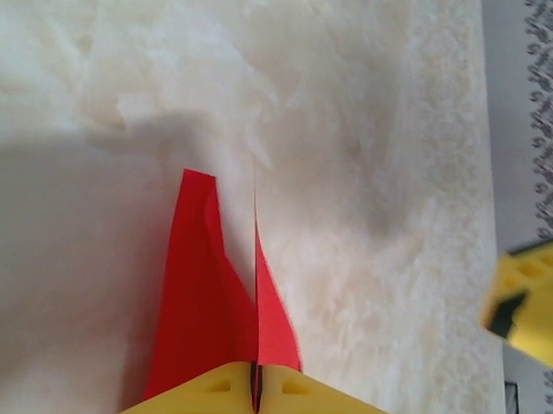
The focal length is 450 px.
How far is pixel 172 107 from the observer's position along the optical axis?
5.46 inches

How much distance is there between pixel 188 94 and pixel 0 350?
0.298 ft

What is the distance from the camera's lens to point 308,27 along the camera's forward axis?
209mm

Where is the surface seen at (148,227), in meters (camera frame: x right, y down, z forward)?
(-0.037, 0.006, 0.129)

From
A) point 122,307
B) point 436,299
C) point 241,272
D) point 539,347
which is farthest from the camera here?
point 436,299

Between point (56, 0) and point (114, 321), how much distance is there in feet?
0.27

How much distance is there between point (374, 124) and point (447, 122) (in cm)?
16.4

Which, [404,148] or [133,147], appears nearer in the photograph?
[133,147]

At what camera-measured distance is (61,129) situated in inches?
4.26

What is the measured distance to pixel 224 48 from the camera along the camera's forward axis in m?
0.16

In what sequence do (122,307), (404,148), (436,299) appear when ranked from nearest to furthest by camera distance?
(122,307)
(404,148)
(436,299)

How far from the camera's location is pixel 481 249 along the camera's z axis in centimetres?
49.4

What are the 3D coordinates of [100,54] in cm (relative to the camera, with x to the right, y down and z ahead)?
(-4.7, -4.1, 11.9)

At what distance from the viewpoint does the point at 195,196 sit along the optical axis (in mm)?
143

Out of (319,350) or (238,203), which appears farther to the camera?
(319,350)

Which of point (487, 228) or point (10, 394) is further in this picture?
point (487, 228)

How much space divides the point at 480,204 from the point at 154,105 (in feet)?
1.47

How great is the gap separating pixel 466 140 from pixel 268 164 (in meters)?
0.34

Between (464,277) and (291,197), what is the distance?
30.0 centimetres

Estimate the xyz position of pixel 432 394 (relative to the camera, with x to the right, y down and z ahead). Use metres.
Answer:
(0.118, 0.142, 0.339)

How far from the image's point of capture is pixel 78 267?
0.11 metres

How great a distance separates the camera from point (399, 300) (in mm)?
288

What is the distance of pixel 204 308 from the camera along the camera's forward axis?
0.439ft
